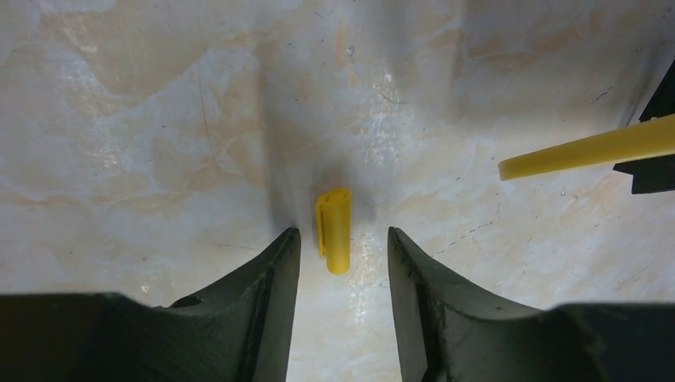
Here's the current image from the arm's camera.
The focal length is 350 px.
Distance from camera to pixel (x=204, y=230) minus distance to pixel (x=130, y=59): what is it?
Roughly 0.037 meters
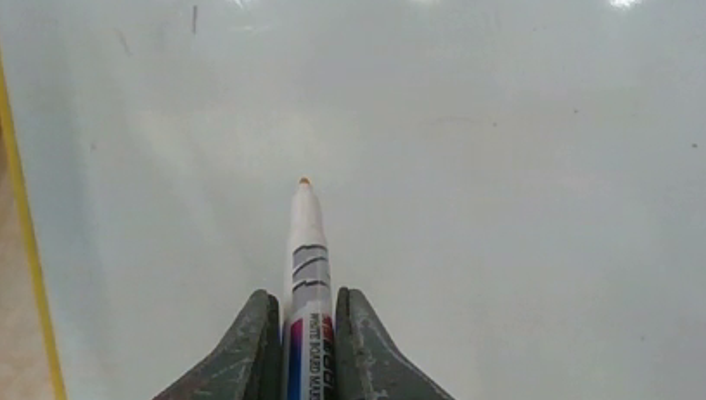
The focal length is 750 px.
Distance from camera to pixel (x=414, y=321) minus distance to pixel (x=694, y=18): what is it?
Roughly 0.067 meters
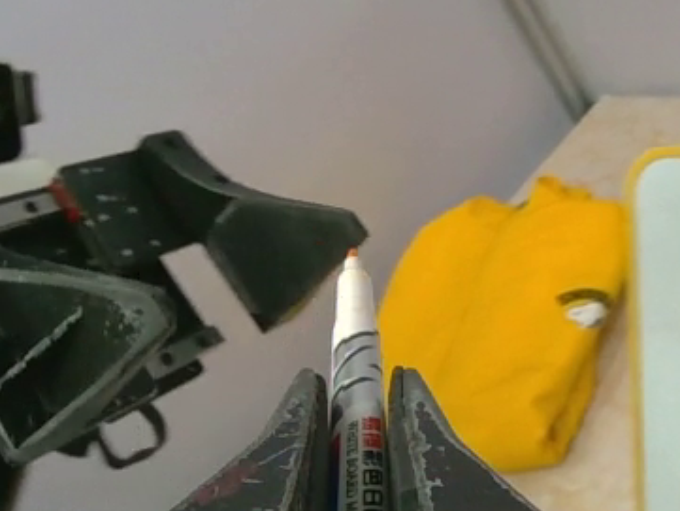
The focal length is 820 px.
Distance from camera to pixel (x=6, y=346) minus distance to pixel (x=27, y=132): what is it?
Roughly -0.465 meters
